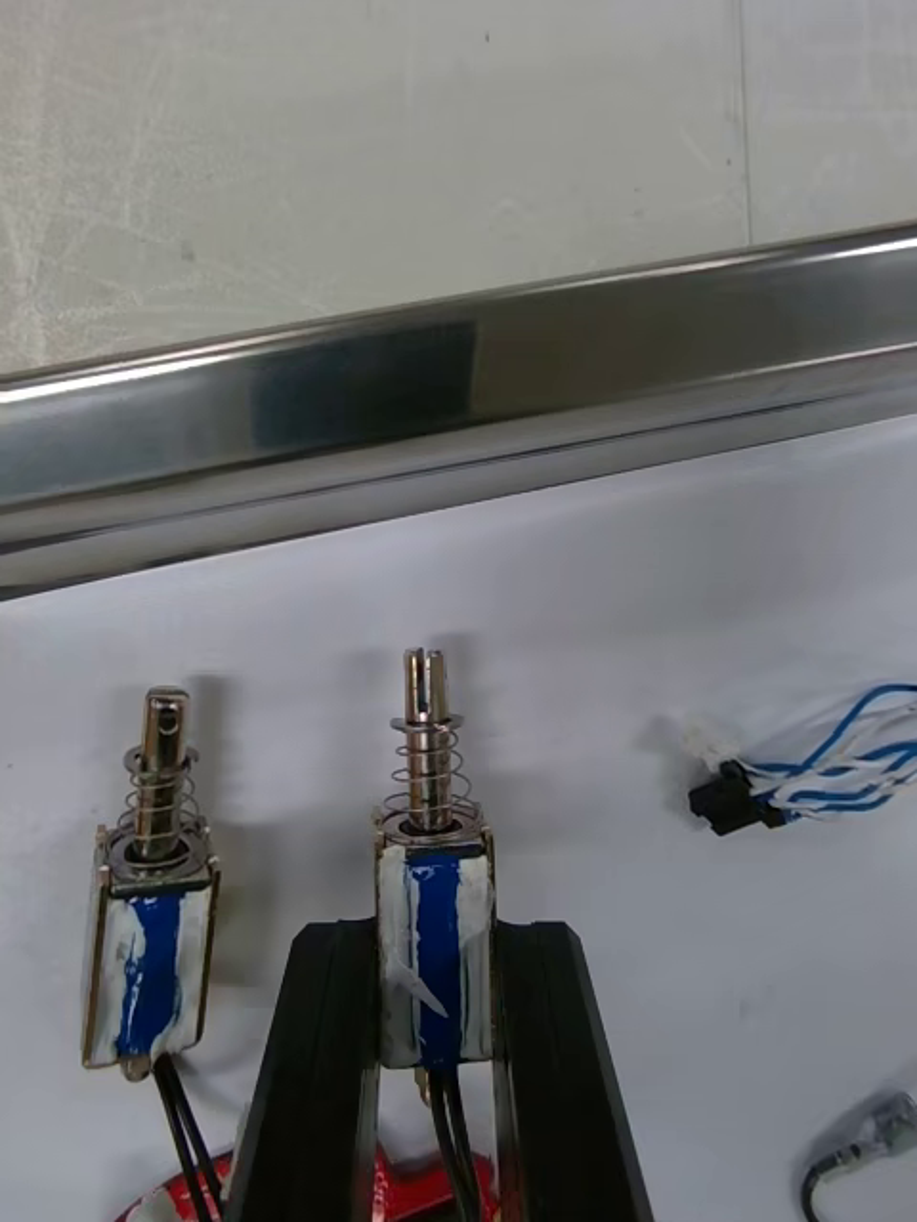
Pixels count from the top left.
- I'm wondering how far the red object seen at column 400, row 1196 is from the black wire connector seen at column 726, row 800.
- roughly 89mm
